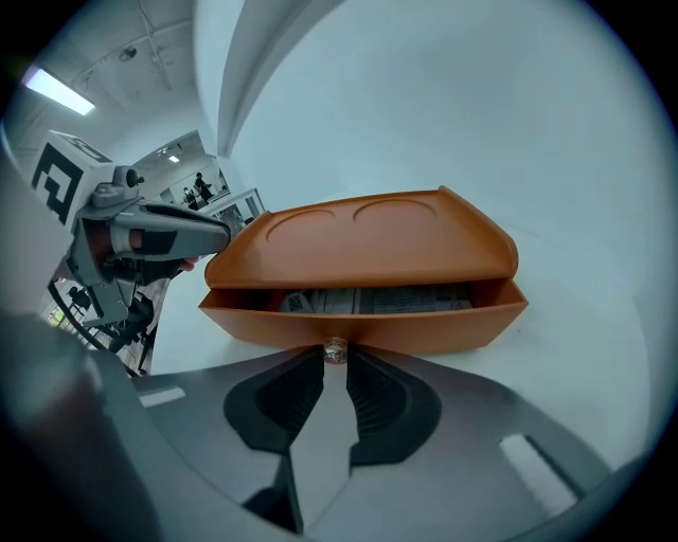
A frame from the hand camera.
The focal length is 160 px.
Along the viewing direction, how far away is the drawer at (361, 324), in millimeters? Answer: 98mm
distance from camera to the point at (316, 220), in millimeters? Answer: 173mm
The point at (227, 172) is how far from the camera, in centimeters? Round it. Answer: 228cm
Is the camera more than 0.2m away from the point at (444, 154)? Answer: yep
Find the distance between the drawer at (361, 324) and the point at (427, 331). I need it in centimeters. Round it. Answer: 5cm
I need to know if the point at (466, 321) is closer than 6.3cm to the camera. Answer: nope
